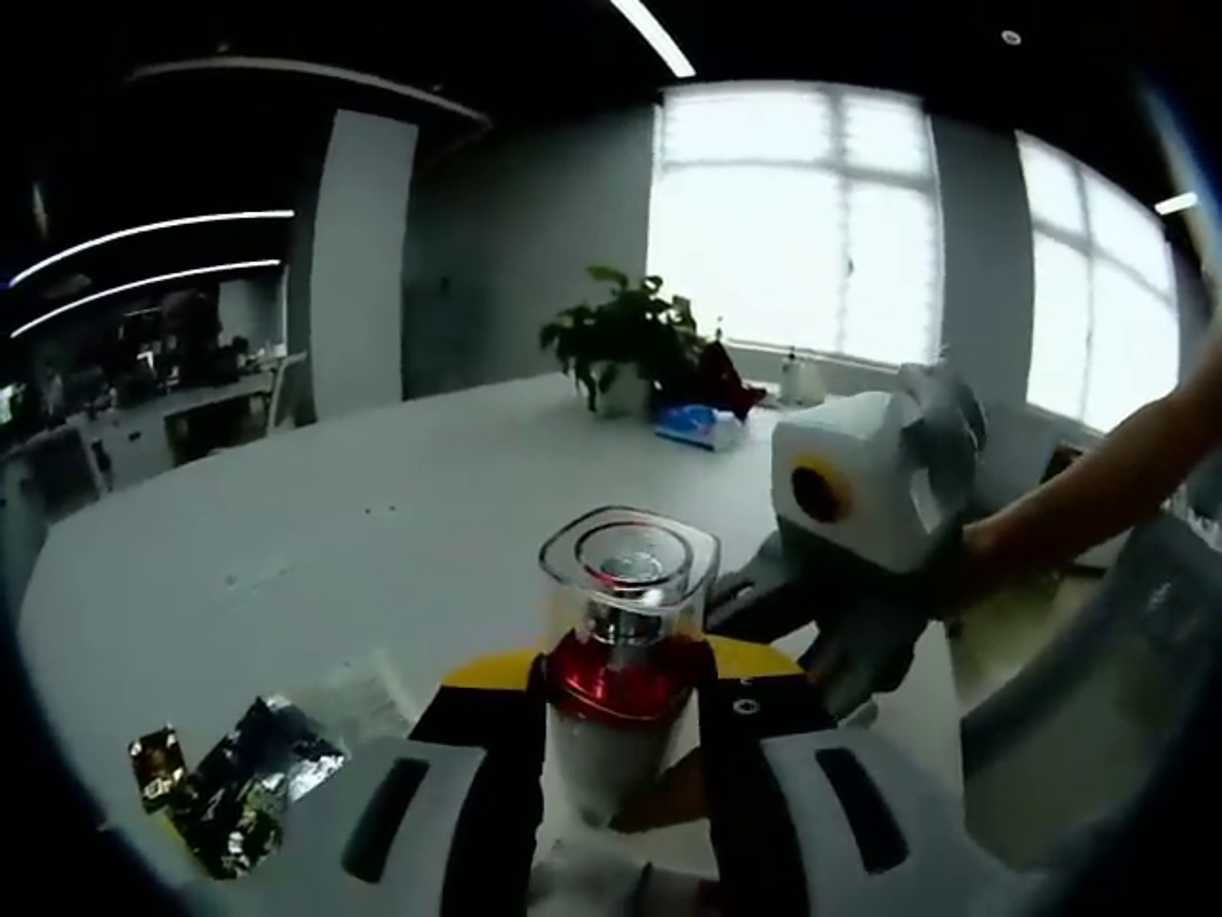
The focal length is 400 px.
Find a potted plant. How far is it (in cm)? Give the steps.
Location: (631, 344)
Endpoints: (572, 374), (668, 298)
Size in pixels = sqrt((668 - 572)^2 + (374 - 298)^2) = 122 px
Real size: about 27.2 cm
Depth = focal length * real size / size in pixels = 400 * 27.2 / 122 = 89.2 cm
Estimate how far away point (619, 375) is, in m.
0.87
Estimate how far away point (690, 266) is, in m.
2.21
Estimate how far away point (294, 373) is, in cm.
132.5
